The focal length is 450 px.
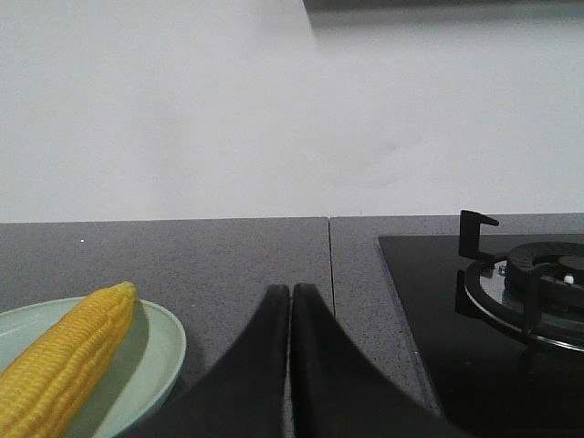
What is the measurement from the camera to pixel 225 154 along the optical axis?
26.05 inches

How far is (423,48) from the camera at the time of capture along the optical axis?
0.60 metres

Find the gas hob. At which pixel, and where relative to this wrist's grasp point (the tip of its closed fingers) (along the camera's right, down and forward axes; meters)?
[525, 284], offset (0.195, 0.035, 0.261)

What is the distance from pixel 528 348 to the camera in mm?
331

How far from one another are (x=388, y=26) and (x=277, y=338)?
0.59 metres

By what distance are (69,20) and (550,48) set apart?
0.64 meters

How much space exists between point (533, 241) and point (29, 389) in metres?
0.53

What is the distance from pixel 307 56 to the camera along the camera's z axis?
61.6cm

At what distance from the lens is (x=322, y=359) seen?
0.263ft

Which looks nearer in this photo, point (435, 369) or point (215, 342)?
point (435, 369)

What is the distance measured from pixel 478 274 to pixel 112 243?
446 millimetres

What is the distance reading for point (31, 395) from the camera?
0.24 m

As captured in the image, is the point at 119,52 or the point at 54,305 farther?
the point at 119,52

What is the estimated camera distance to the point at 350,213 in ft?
2.21

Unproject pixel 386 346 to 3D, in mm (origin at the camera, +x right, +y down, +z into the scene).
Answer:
(71, 106, 342)

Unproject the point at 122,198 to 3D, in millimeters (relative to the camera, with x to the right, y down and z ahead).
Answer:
(-256, -11, 687)

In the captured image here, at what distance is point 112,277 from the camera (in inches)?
19.40

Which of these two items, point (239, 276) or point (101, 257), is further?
point (101, 257)
